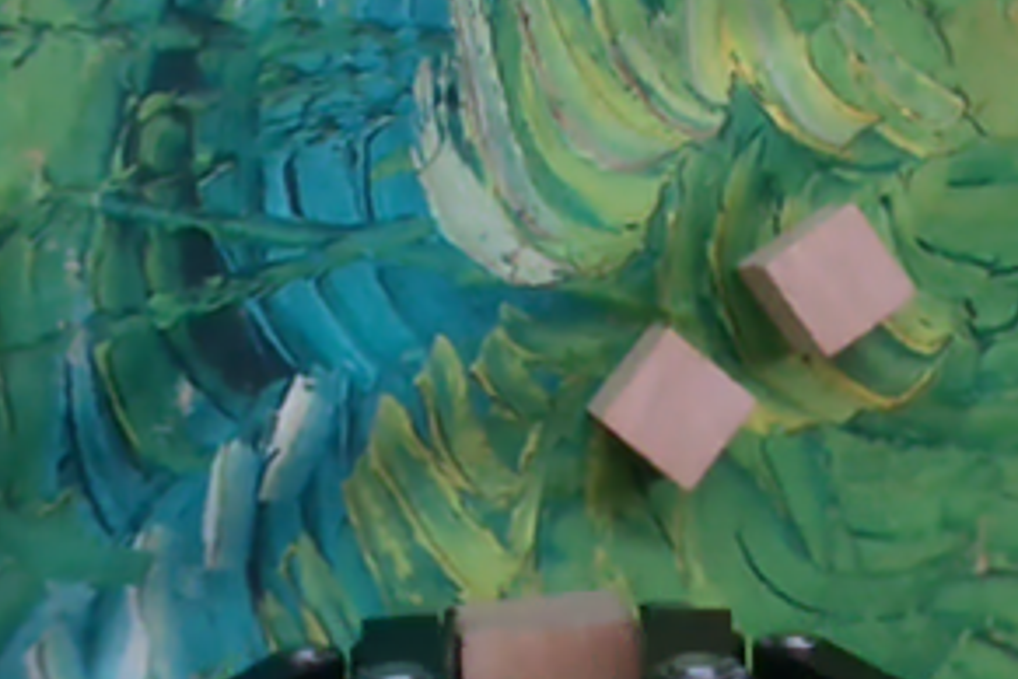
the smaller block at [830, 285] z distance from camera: 0.274 m
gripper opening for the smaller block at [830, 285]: 0.023 m
